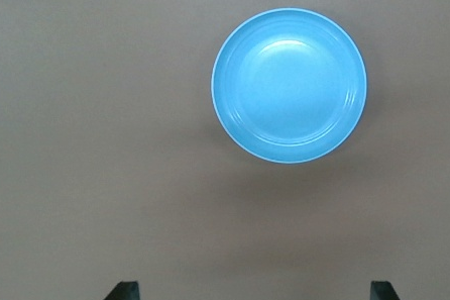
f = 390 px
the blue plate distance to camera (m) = 0.513
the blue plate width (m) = 0.195
